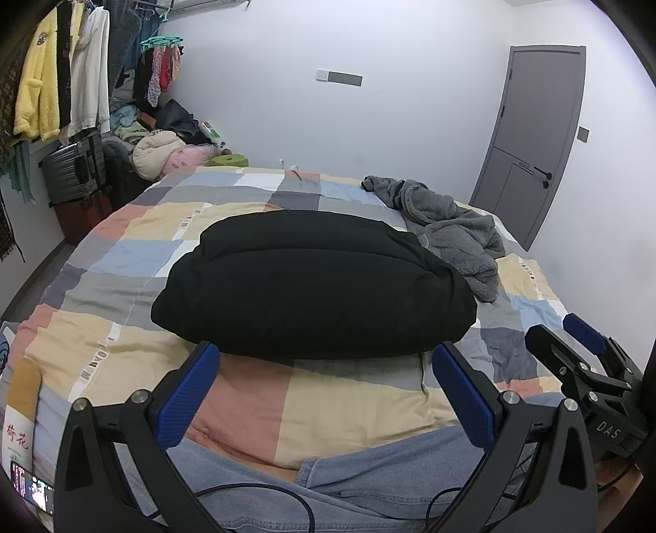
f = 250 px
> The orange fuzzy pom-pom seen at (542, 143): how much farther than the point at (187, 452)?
No orange fuzzy pom-pom in view, so I can't say.
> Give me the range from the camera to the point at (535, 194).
116.7 cm.
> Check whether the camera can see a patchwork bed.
Yes.
